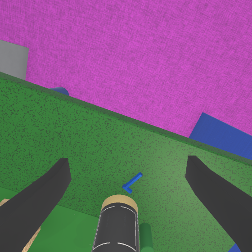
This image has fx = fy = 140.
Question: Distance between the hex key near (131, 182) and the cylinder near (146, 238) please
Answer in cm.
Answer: 9.0

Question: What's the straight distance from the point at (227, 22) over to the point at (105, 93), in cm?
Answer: 69.3

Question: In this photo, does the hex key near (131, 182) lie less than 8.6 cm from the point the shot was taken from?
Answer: No.

